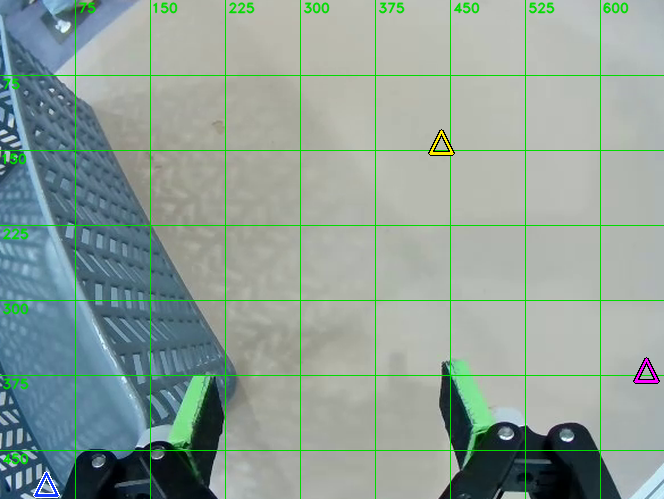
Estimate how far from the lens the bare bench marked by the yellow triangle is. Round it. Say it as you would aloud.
Twenty-six centimetres

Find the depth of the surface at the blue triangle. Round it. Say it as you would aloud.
Twenty-three centimetres

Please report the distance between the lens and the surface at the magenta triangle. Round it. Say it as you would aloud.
Twenty-two centimetres

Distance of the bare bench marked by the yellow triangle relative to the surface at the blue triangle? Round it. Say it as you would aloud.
Forty centimetres

